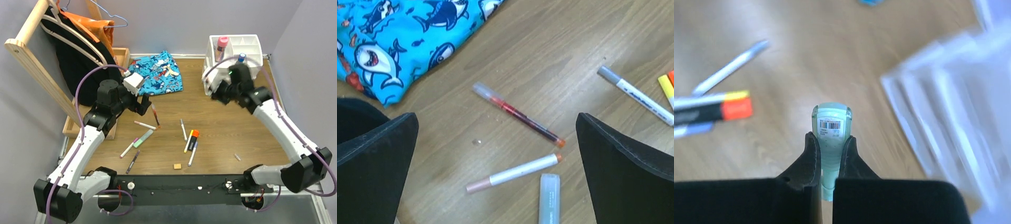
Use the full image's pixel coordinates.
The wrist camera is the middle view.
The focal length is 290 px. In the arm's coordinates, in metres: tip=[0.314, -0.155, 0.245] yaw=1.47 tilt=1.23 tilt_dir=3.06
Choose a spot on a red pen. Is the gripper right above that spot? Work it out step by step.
Red pen: pixel (517, 114)
Spot straight below the gripper: (510, 161)
Gap right in the image ≈ 0.010 m
Gap up in the image ≈ 0.058 m
Image right, in the arm's axes = (cos(yaw), sin(yaw)) = (cos(1.47), sin(1.47)) = (0.101, 0.995)
Image up, in the arm's axes = (-sin(yaw), cos(yaw)) = (-0.995, 0.101)
Move = gap right × image right + gap up × image up = 0.010 × (0.101, 0.995) + 0.058 × (-0.995, 0.101) = (-0.057, 0.016) m
New position = tip + move = (0.314, -0.155) + (-0.057, 0.016) = (0.257, -0.139) m
Distance to move = √((-0.057)² + 0.016²) = 0.059 m
Lined up (within 0.02 m)? 0.059 ≥ 0.02, so no
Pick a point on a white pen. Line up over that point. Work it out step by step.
White pen: pixel (512, 172)
Spot straight below the gripper: (510, 161)
Gap right in the image ≈ 0.002 m
Gap up in the image ≈ -0.014 m
Image right, in the arm's axes = (cos(yaw), sin(yaw)) = (cos(1.47), sin(1.47)) = (0.101, 0.995)
Image up, in the arm's axes = (-sin(yaw), cos(yaw)) = (-0.995, 0.101)
Move = gap right × image right + gap up × image up = 0.002 × (0.101, 0.995) + (-0.014) × (-0.995, 0.101) = (0.014, 0.001) m
New position = tip + move = (0.314, -0.155) + (0.014, 0.001) = (0.328, -0.154) m
Distance to move = √(0.014² + 0.001²) = 0.014 m
Lined up already (within 0.02 m)? 0.014 < 0.02, so yes
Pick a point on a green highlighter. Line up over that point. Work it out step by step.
Green highlighter: pixel (548, 214)
Spot straight below the gripper: (510, 161)
Gap right in the image ≈ 0.044 m
Gap up in the image ≈ -0.062 m
Image right, in the arm's axes = (cos(yaw), sin(yaw)) = (cos(1.47), sin(1.47)) = (0.101, 0.995)
Image up, in the arm's axes = (-sin(yaw), cos(yaw)) = (-0.995, 0.101)
Move = gap right × image right + gap up × image up = 0.044 × (0.101, 0.995) + (-0.062) × (-0.995, 0.101) = (0.066, 0.038) m
New position = tip + move = (0.314, -0.155) + (0.066, 0.038) = (0.380, -0.117) m
Distance to move = √(0.066² + 0.038²) = 0.076 m
Lined up already (within 0.02 m)? 0.076 ≥ 0.02, so no
